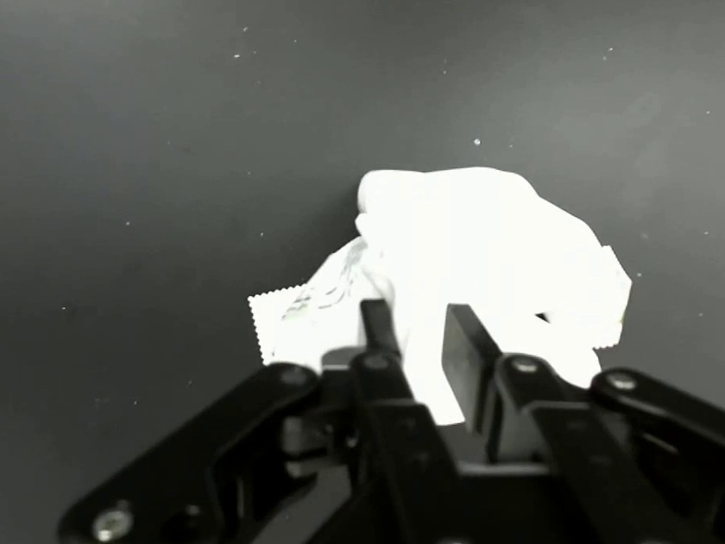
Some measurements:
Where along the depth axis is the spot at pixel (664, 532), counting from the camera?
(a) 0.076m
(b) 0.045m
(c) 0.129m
(a)
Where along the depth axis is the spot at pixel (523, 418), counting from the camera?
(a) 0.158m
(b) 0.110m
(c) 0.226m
(b)
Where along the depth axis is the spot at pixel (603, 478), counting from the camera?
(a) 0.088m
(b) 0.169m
(a)
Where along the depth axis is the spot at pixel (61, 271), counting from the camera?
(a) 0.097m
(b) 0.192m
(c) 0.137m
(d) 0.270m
(d)
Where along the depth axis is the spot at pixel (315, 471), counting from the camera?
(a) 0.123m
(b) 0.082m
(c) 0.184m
(a)
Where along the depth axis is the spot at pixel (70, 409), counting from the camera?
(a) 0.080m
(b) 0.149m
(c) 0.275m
(c)
